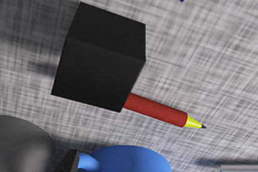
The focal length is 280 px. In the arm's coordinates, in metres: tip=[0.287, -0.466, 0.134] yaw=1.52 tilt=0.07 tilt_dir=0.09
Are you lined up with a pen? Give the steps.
Pen: pixel (160, 112)
Where the gripper would land: (163, 83)
Error right in the image: about -0.002 m
Error up in the image: about -0.017 m
Image right, in the arm's axes = (cos(yaw), sin(yaw)) = (cos(1.52), sin(1.52)) = (0.051, 0.999)
Image up, in the arm's axes = (-sin(yaw), cos(yaw)) = (-0.999, 0.051)
Move = error right * image right + error up * image up = -0.002 * (0.051, 0.999) + (-0.017) * (-0.999, 0.051) = (0.017, -0.003) m
New position = tip + move = (0.287, -0.466) + (0.017, -0.003) = (0.304, -0.469) m
Distance to move = sqrt(0.017^2 + (-0.003)^2) = 0.017 m
Lined up (within 0.02 m)? 0.017 < 0.02, so yes
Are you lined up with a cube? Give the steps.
Cube: pixel (100, 58)
Where the gripper would land: (163, 83)
Error right in the image: about -0.031 m
Error up in the image: about 0.047 m
Image right, in the arm's axes = (cos(yaw), sin(yaw)) = (cos(1.52), sin(1.52)) = (0.051, 0.999)
Image up, in the arm's axes = (-sin(yaw), cos(yaw)) = (-0.999, 0.051)
Move = error right * image right + error up * image up = -0.031 * (0.051, 0.999) + 0.047 * (-0.999, 0.051) = (-0.049, -0.029) m
New position = tip + move = (0.287, -0.466) + (-0.049, -0.029) = (0.238, -0.495) m
Distance to move = sqrt((-0.049)^2 + (-0.029)^2) = 0.057 m
Lined up (within 0.02 m)? 0.057 >= 0.02, so no
